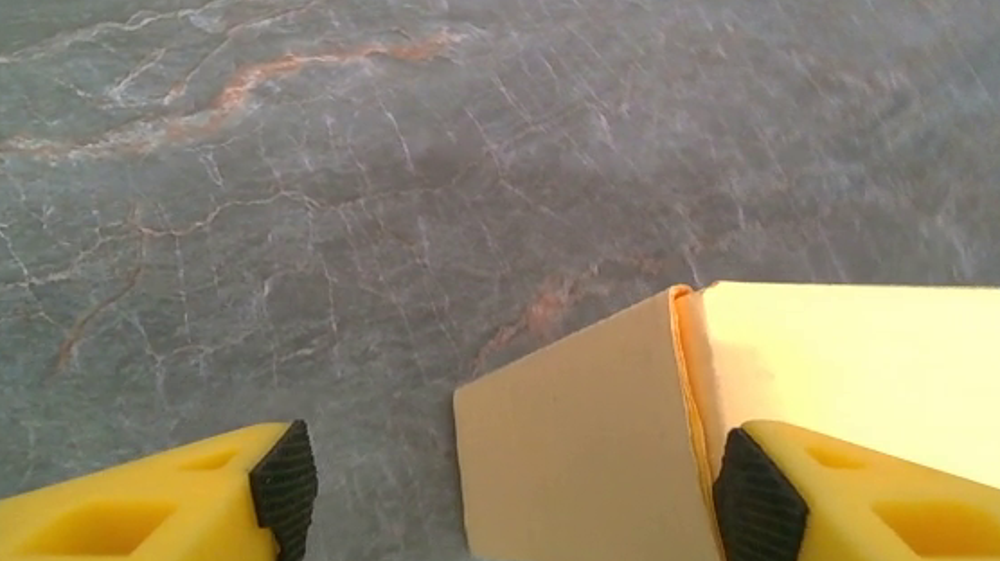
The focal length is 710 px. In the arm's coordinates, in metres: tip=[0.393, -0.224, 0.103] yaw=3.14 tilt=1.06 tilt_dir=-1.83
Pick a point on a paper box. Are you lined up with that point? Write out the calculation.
Paper box: at (894, 376)
Spot straight below the gripper: (362, 536)
Error right in the picture ≈ 0.058 m
Error up in the picture ≈ 0.014 m
Picture right, in the arm's axes = (cos(yaw), sin(yaw)) = (cos(3.14), sin(3.14)) = (-1.000, 0.002)
Picture up, in the arm's axes = (-sin(yaw), cos(yaw)) = (-0.002, -1.000)
Move = error right × picture right + error up × picture up = 0.058 × (-1.000, 0.002) + 0.014 × (-0.002, -1.000) = (-0.058, -0.014) m
Goal = tip + move = (0.393, -0.224) + (-0.058, -0.014) = (0.335, -0.238) m
Length of the move = √((-0.058)² + (-0.014)²) = 0.060 m
Lined up (within 0.02 m)? 0.060 ≥ 0.02, so no
